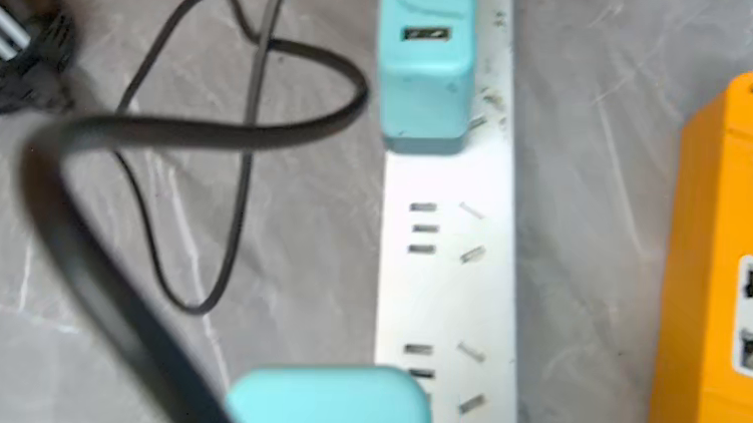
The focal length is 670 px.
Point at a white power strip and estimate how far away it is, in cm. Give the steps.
Position in the image: (443, 323)
Edge pixels: (380, 261), (514, 259)
Size in the image = √((514 − 380)² + (261 − 259)²) = 134 px
True size ≈ 4.1 cm
Distance = focal length × true size ÷ size in the image = 670 × 4.1 ÷ 134 = 20.5 cm
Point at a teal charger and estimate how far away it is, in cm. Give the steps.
Position in the image: (430, 10)
Edge pixels: (377, 49), (476, 49)
Size in the image = 476 − 377 = 99 px
True size ≈ 2.6 cm
Distance = focal length × true size ÷ size in the image = 670 × 2.6 ÷ 99 = 17.6 cm
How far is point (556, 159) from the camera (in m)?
0.24
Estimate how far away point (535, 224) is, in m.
0.24
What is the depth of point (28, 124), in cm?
24.6
